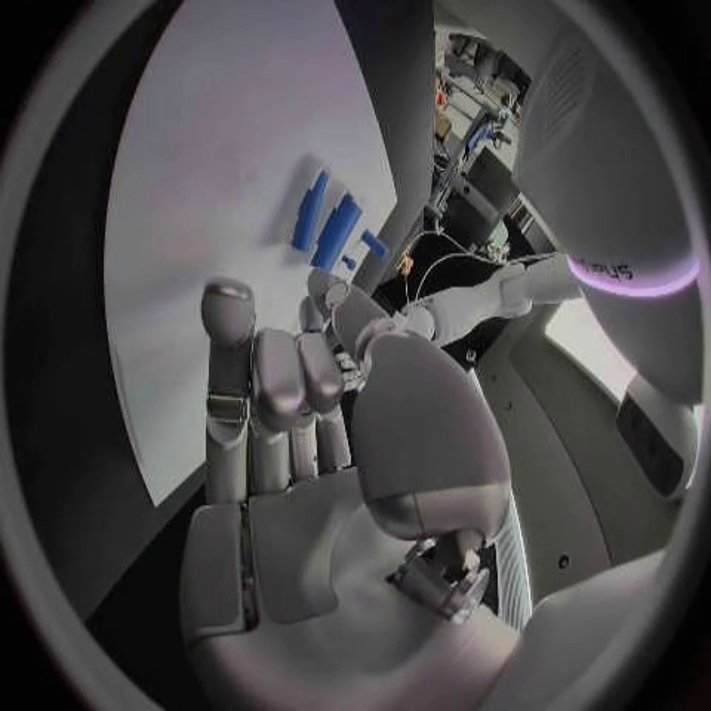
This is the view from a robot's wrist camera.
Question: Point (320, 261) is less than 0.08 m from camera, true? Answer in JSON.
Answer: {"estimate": false}

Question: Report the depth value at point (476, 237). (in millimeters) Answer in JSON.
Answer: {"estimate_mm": 1011}

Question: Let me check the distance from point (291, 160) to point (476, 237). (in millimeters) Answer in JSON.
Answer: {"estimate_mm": 1313}

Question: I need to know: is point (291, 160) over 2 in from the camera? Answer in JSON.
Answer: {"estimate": true}

